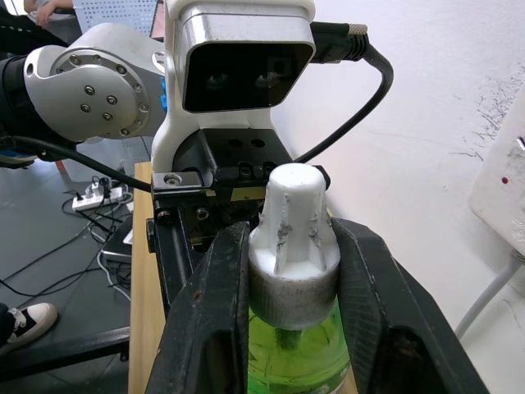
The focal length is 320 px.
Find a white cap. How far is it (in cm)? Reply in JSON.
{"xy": [294, 249], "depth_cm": 8.1}
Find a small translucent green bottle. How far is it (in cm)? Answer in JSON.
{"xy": [303, 361], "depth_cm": 10.4}
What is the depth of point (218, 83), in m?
0.110
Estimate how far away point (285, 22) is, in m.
0.099
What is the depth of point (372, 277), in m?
0.066
